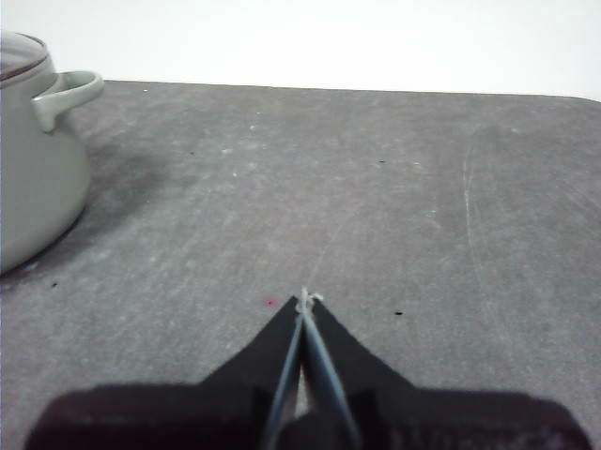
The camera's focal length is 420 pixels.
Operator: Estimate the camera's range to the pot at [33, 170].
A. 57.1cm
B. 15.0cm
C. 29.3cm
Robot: C.
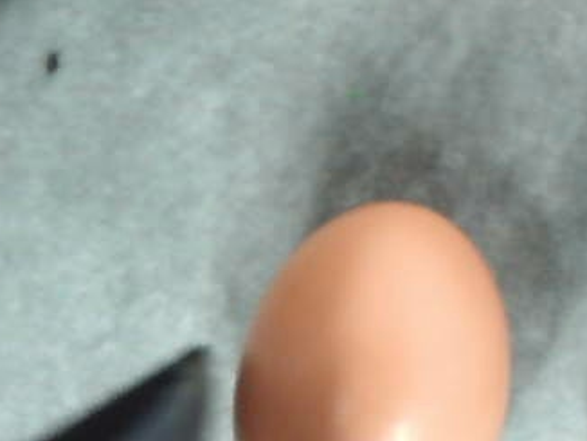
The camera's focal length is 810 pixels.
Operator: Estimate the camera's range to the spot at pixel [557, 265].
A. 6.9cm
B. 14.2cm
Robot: B.
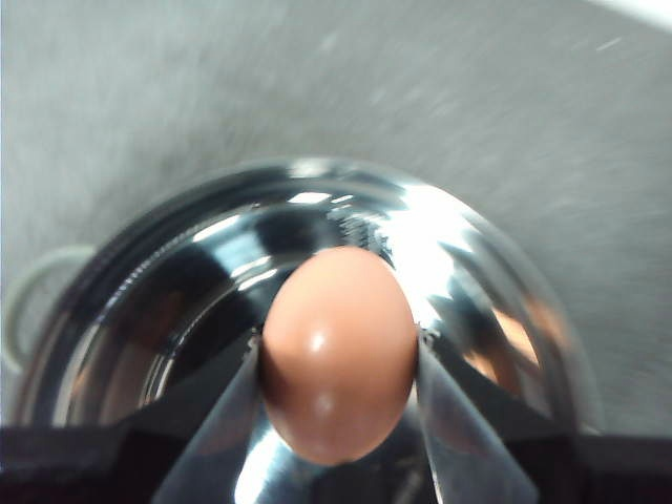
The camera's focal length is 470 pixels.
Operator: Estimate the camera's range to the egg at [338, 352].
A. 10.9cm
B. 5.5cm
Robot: A.
